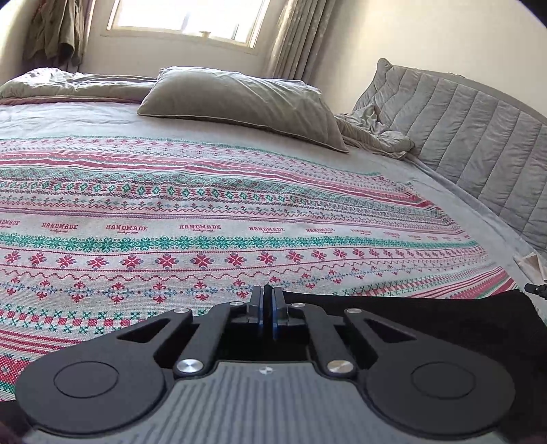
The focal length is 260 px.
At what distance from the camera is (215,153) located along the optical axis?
384 mm

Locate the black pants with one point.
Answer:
[444,328]

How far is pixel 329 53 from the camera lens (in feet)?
5.89

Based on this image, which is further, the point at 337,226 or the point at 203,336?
the point at 337,226

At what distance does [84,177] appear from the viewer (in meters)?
0.22

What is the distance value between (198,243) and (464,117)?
1.30m

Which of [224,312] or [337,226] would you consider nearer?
[224,312]

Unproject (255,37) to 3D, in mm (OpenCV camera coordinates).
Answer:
(-104, -1734, 1773)

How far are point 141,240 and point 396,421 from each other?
18.8 cm

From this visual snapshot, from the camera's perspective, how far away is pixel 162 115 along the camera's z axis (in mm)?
524

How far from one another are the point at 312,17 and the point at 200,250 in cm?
240.2

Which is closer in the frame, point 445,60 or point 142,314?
point 142,314

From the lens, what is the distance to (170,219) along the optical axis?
210 mm

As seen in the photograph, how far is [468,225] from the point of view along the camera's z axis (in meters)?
0.54

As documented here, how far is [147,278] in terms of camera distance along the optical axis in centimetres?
14.8

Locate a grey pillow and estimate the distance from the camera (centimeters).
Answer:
(239, 102), 60.4 centimeters

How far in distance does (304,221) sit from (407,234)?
178mm

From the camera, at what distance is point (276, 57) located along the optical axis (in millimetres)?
1780

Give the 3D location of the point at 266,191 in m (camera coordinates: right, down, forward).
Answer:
(-0.001, -0.049, 0.303)

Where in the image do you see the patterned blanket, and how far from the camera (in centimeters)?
(205,218), 22.5 centimeters
